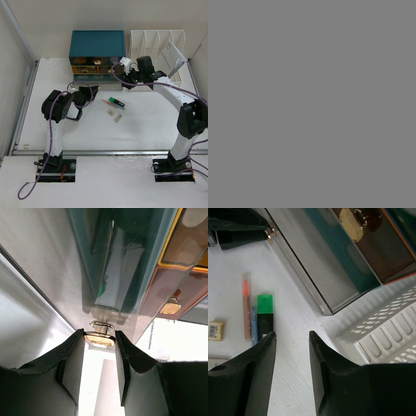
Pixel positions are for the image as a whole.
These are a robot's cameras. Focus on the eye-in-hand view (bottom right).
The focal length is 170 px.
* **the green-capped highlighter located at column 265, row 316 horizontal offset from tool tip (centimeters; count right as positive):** -5
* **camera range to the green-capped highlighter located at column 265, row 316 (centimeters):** 29
